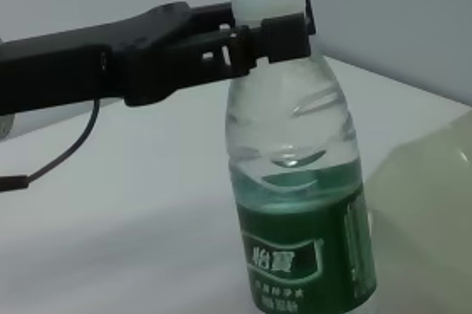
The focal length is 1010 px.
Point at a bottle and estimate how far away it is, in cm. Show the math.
Location: (289, 128)
Endpoints: (240, 224), (364, 205)
Size in pixels = sqrt((364 - 240)^2 + (224 - 205)^2) = 125 px
Real size: about 5.6 cm
Depth = focal length * real size / size in pixels = 1010 * 5.6 / 125 = 45.2 cm
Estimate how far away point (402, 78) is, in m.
0.807
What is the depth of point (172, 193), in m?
0.687
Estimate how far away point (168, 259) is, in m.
0.599
